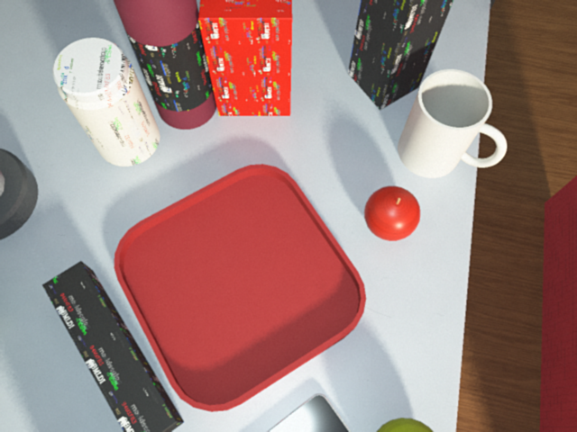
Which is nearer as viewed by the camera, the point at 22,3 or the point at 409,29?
the point at 409,29

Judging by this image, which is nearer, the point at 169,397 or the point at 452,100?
the point at 169,397

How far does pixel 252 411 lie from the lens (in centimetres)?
50.8

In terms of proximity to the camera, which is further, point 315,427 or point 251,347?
point 251,347

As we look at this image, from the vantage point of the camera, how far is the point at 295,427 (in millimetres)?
495

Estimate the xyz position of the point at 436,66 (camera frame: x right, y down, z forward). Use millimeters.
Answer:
(196, -199, 673)

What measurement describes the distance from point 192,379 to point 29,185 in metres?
0.28

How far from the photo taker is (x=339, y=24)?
0.70 m

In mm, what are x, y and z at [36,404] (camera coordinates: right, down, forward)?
(-252, 189, 509)

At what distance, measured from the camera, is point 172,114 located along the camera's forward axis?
604mm

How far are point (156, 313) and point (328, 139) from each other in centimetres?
28.9

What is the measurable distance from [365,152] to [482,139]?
0.84 m

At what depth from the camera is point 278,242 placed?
57.3 cm

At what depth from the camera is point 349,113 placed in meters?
0.64

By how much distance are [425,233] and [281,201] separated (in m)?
0.17

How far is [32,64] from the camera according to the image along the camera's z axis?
2.196ft

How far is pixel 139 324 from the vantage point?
540 mm
